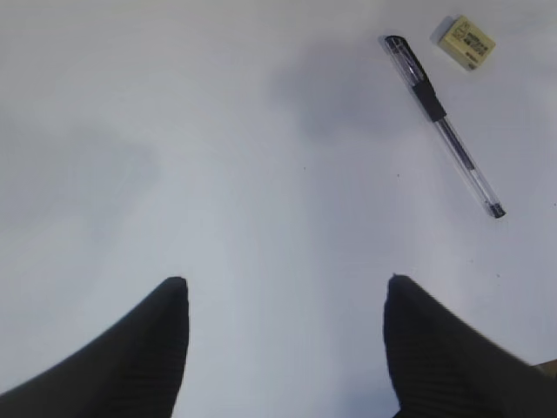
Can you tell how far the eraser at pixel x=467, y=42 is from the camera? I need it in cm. 29.9 centimeters or so.
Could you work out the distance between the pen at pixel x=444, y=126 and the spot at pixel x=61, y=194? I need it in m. Around 0.270 meters.
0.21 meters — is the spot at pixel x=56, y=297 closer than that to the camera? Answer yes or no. No.
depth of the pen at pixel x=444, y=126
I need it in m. It's 0.308 meters away.
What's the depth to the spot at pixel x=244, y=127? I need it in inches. Close to 11.8 inches.
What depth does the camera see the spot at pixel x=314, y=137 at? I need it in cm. It's roughly 30.3 centimeters from the lens.
